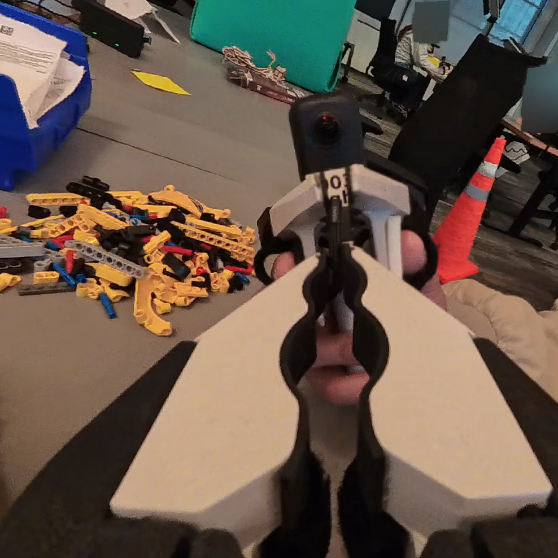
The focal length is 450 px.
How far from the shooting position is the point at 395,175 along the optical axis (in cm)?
106.1

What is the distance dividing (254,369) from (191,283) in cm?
31.0

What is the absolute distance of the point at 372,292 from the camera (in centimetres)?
10.9

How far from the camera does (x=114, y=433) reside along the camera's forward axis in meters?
0.08

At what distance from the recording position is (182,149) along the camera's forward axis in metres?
0.64

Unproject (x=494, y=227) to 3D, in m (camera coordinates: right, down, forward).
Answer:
(1.711, -0.403, 3.387)

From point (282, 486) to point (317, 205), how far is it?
10.7cm

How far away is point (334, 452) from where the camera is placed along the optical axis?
305 mm

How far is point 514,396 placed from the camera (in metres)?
0.08

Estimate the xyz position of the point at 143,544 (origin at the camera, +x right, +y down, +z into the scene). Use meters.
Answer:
(-0.017, 0.035, 0.061)

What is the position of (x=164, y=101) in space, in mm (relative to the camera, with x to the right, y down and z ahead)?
(-176, -287, 785)

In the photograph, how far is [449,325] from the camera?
95 millimetres

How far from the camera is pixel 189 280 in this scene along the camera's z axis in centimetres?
39.3

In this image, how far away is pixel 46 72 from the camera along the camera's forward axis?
1.604ft
